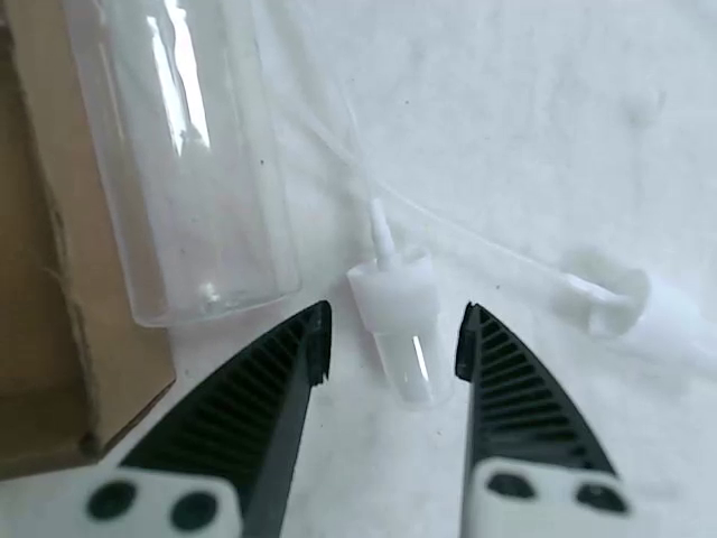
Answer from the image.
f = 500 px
est. distance the surface at 257,503 to the white desk at 537,133 (millimetres) = 126
camera proximity the surface at 257,503 vs the surface at 611,312 = surface at 257,503
measured depth of the white desk at 537,133 (millimetres) = 152
point-to-point distance the surface at 500,59–the surface at 392,121 (millimetres) = 37
